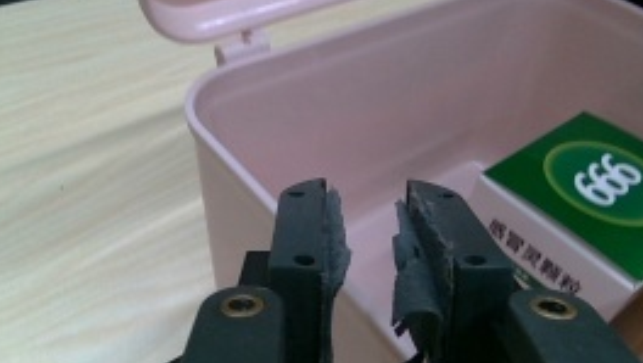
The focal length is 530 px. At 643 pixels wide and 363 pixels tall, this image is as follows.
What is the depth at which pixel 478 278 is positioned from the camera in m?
0.076

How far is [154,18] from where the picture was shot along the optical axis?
0.591ft

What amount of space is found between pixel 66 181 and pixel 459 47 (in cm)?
23.7

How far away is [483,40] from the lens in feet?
0.902

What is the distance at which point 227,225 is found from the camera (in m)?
0.180

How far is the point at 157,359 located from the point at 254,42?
0.489ft

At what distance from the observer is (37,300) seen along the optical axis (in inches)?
10.13

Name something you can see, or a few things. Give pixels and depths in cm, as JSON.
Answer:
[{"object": "pack", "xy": [600, 193], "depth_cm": 22.5}, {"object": "box", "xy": [317, 140], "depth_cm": 24.3}]

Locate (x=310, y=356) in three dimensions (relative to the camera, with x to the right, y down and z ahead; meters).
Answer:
(-0.002, 0.026, 0.078)

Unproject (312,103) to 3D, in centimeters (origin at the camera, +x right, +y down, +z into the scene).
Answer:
(-0.4, -3.3, 22.7)

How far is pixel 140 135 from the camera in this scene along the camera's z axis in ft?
1.157

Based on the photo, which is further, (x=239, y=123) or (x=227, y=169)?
(x=239, y=123)

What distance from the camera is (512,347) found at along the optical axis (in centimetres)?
6.9

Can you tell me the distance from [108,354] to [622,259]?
223 millimetres

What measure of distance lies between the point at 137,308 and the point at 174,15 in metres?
0.147

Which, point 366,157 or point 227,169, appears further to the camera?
point 366,157

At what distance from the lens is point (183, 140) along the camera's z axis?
0.352m

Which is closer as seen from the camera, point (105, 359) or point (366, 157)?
point (105, 359)
